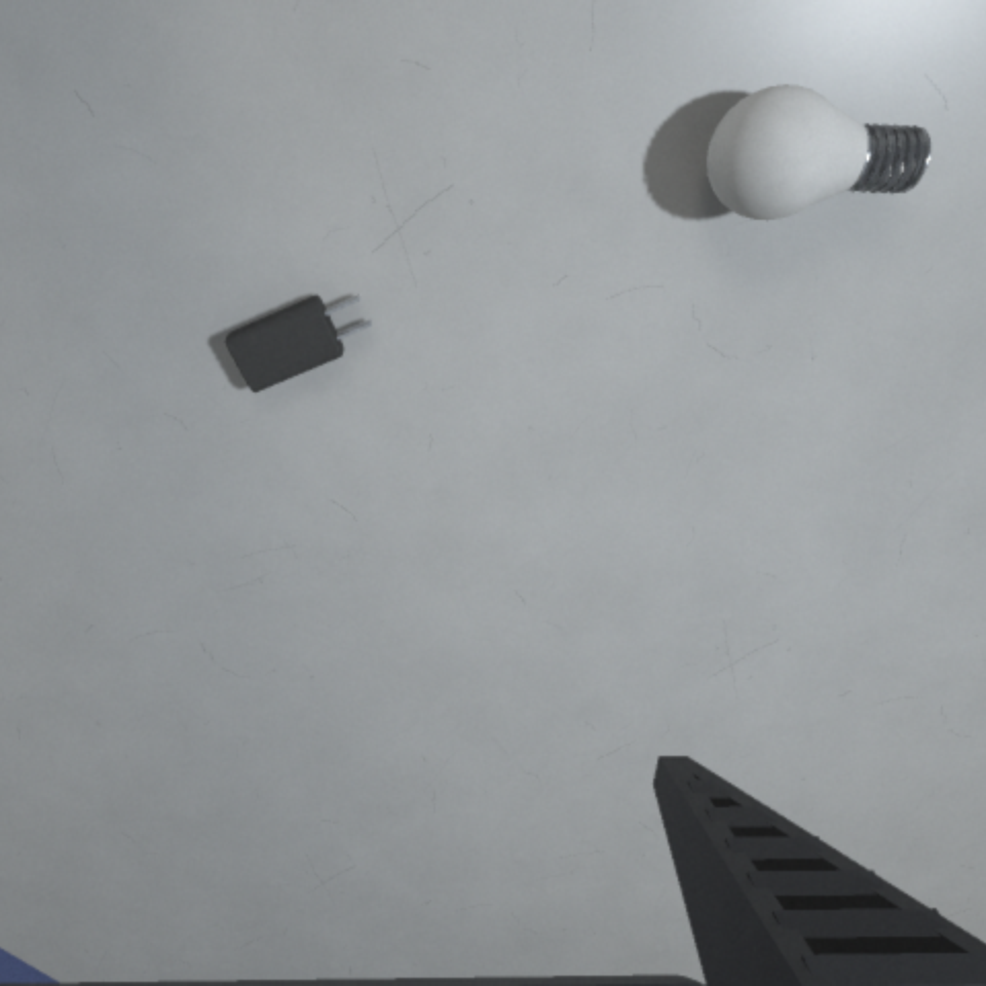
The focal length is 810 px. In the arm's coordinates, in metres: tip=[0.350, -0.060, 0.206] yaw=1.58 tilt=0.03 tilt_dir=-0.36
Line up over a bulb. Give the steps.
Bulb: pixel (806, 155)
Going straight down, the gripper lands at: (363, 286)
Error right in the image: about 0.168 m
Error up in the image: about 0.063 m
Image right, in the arm's axes = (cos(yaw), sin(yaw)) = (cos(1.58), sin(1.58)) = (-0.009, 1.000)
Image up, in the arm's axes = (-sin(yaw), cos(yaw)) = (-1.000, -0.009)
Move = error right * image right + error up * image up = 0.168 * (-0.009, 1.000) + 0.063 * (-1.000, -0.009) = (-0.065, 0.167) m
New position = tip + move = (0.350, -0.060) + (-0.065, 0.167) = (0.285, 0.107) m
Length of the move = sqrt((-0.065)^2 + 0.167^2) = 0.179 m
Lined up before the move (within 0.02 m)? 0.179 >= 0.02, so no
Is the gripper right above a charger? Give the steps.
Charger: pixel (288, 342)
Going straight down, the gripper lands at: (363, 286)
Error right in the image: about -0.034 m
Error up in the image: about -0.021 m
Image right, in the arm's axes = (cos(yaw), sin(yaw)) = (cos(1.58), sin(1.58)) = (-0.009, 1.000)
Image up, in the arm's axes = (-sin(yaw), cos(yaw)) = (-1.000, -0.009)
Move = error right * image right + error up * image up = -0.034 * (-0.009, 1.000) + (-0.021) * (-1.000, -0.009) = (0.021, -0.034) m
New position = tip + move = (0.350, -0.060) + (0.021, -0.034) = (0.371, -0.094) m
Length of the move = sqrt(0.021^2 + (-0.034)^2) = 0.040 m
Lined up (within 0.02 m)? 0.040 >= 0.02, so no
